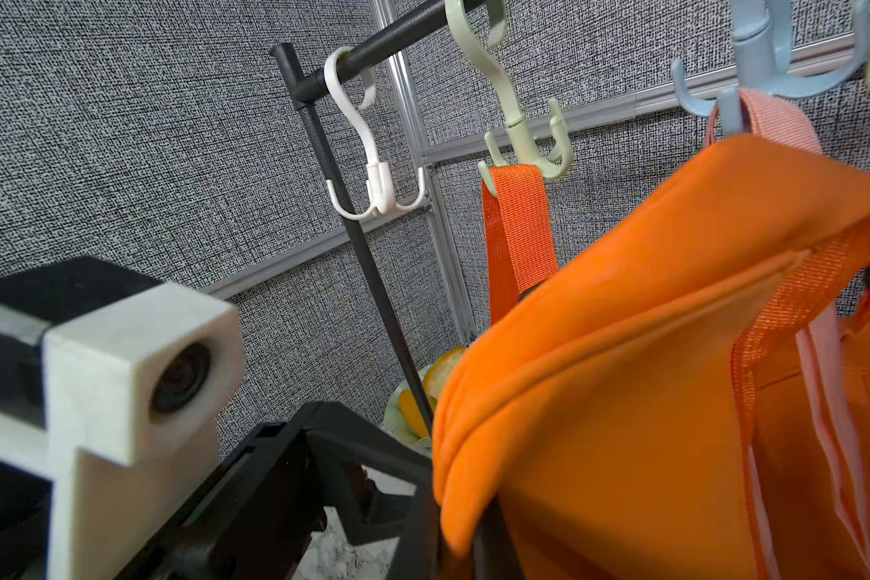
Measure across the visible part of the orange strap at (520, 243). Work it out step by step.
True size: about 4.9 cm
Opposite edges: (487, 246), (552, 241)
Size in pixels = sqrt((552 - 487)^2 + (246 - 241)^2) = 65 px
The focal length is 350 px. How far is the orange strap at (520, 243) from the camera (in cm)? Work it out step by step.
Depth = focal length * true size / size in pixels = 350 * 4.9 / 65 = 26.4 cm
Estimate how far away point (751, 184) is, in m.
0.072
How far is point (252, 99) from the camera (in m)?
0.589
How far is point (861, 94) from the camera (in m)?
0.384
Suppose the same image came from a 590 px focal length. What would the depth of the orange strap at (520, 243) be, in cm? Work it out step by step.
Depth = focal length * true size / size in pixels = 590 * 4.9 / 65 = 44.5 cm
